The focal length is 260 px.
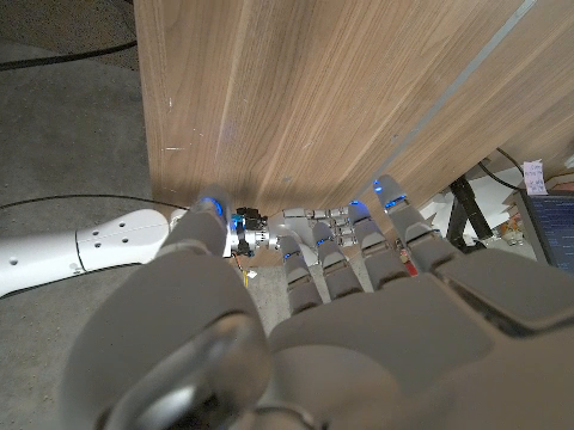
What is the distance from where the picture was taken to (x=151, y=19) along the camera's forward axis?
30.6 centimetres

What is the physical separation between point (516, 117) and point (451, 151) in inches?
4.87

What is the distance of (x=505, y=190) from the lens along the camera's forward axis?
0.93 metres

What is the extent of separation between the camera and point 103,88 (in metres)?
1.13

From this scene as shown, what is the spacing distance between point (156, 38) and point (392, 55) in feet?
1.02

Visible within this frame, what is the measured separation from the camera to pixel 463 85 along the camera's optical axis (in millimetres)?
447

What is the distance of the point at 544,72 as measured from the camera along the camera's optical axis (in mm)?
452

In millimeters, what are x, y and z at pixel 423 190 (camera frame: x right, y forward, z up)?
(381, 725, 62)

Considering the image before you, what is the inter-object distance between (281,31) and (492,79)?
1.219 ft

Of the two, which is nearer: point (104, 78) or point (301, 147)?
point (301, 147)

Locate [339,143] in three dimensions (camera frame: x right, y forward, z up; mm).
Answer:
(102, 517, 126)

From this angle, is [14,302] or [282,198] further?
[14,302]

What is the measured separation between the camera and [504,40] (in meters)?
0.39

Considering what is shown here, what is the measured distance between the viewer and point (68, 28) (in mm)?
1067

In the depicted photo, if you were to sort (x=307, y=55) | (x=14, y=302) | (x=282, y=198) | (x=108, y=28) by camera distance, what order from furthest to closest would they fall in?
(x=108, y=28), (x=14, y=302), (x=282, y=198), (x=307, y=55)

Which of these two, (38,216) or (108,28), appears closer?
(38,216)

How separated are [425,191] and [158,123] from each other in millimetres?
666

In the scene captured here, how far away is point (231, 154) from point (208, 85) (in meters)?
0.13

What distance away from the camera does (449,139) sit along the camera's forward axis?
559 mm

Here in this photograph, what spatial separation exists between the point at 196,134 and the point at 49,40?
1.12 m

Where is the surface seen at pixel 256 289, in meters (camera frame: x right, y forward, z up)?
(-0.108, 0.943, -0.247)

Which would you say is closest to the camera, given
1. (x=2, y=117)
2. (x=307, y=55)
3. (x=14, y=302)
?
(x=307, y=55)

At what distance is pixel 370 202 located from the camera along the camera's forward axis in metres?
0.73
